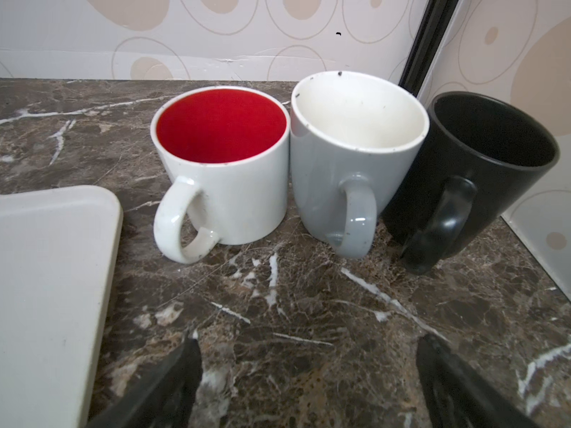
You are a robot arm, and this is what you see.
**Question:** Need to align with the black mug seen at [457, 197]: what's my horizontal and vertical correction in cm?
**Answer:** 8.6 cm right and 3.2 cm up, roughly.

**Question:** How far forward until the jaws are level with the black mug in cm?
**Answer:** Around 6.5 cm forward.

